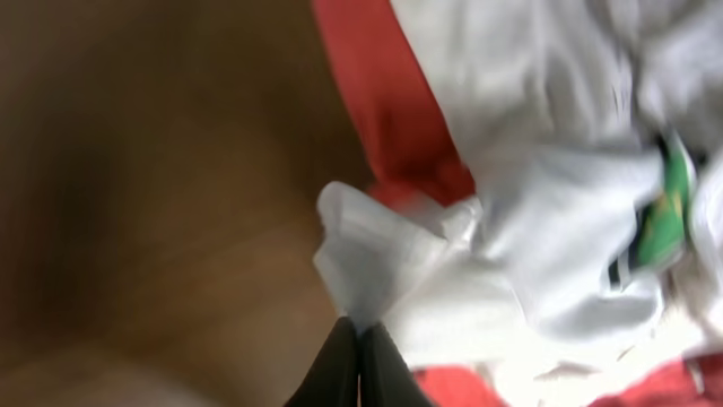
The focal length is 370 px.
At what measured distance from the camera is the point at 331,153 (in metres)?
0.34

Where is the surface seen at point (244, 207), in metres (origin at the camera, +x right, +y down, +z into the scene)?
(-0.112, 0.005, 0.361)

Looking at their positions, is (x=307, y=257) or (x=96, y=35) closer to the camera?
(x=307, y=257)

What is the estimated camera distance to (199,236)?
37.5 centimetres

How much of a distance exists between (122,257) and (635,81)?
50.5 centimetres

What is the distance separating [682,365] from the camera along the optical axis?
0.27 m

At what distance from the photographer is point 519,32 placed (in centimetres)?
28.3

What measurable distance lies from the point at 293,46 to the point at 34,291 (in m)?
0.42

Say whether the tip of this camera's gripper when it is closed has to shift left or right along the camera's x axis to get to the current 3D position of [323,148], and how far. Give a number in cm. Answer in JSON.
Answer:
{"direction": "left", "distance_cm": 3.2}

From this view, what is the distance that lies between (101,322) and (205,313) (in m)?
0.14

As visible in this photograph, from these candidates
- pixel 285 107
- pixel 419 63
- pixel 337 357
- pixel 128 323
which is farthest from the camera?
pixel 128 323

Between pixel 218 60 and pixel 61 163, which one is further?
pixel 61 163

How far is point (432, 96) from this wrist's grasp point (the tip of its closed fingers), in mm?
254

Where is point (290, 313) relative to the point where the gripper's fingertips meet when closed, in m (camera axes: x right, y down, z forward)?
(-0.066, 0.074, 0.263)

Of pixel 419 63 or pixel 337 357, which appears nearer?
pixel 337 357

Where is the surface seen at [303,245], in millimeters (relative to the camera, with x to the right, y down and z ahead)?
(-52, 41, 349)

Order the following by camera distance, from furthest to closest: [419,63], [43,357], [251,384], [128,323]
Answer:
[43,357], [128,323], [251,384], [419,63]

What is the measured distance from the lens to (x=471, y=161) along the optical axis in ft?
0.97

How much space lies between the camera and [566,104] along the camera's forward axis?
276 mm

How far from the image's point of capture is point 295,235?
0.35 m

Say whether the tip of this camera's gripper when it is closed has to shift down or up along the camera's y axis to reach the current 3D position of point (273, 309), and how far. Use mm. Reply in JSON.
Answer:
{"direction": "down", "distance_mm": 71}

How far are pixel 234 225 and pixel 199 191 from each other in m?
0.05

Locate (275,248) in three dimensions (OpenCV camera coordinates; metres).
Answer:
(-0.081, 0.045, 0.356)

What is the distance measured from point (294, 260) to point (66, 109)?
0.31 metres

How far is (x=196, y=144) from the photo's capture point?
0.37 m

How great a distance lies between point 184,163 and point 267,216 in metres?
0.11

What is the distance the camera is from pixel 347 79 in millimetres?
324
